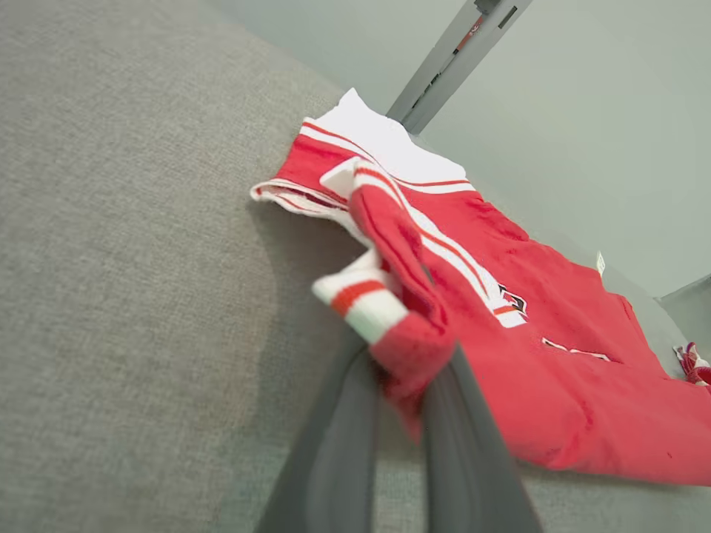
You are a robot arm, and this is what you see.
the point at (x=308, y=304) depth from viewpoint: 180 mm
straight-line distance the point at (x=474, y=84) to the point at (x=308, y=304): 583 mm
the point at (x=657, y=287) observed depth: 974 mm
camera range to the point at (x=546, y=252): 335 mm
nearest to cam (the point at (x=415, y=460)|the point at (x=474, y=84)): the point at (x=415, y=460)
